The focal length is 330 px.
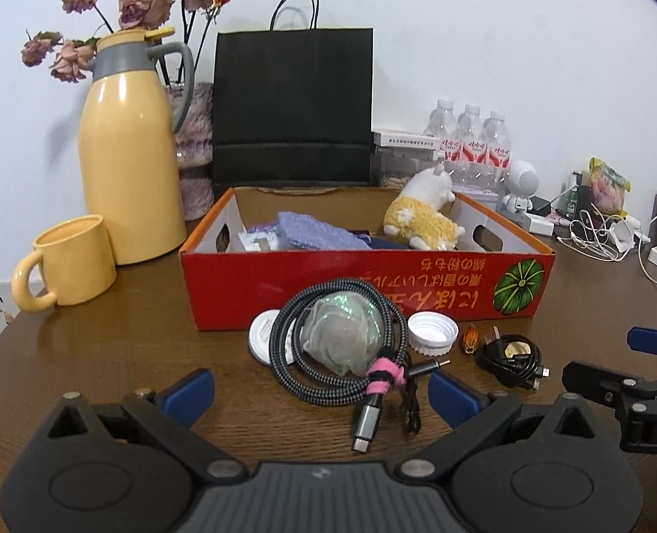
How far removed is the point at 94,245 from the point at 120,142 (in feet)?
0.42

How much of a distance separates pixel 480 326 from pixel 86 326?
376mm

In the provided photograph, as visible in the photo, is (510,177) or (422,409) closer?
(422,409)

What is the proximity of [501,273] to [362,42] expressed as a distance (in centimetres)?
40.6

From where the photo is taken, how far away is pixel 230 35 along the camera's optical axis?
419 mm

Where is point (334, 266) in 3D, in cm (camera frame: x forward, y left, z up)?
(23.9, -0.4, 0.0)

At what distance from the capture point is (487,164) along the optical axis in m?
0.59

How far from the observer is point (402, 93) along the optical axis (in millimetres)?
576

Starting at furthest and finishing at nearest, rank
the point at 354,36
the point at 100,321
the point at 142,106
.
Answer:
1. the point at 354,36
2. the point at 142,106
3. the point at 100,321

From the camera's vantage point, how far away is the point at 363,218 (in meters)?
0.46

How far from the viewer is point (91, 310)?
27.9 centimetres

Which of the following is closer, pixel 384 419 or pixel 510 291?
pixel 384 419

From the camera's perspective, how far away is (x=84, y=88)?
48.5 centimetres

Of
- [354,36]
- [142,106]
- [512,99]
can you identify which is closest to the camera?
[142,106]

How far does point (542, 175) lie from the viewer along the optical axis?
0.66 metres

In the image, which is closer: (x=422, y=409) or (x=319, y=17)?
(x=422, y=409)

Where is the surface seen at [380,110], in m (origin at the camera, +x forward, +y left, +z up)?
(0.589, -0.101, 0.307)

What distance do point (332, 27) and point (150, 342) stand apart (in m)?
0.61

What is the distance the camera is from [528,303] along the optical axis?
0.916ft

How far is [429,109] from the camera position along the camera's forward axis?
0.59 metres

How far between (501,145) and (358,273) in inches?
21.47

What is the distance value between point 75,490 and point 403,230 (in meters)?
0.39

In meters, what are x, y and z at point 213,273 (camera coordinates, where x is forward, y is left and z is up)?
(0.233, 0.085, -0.004)
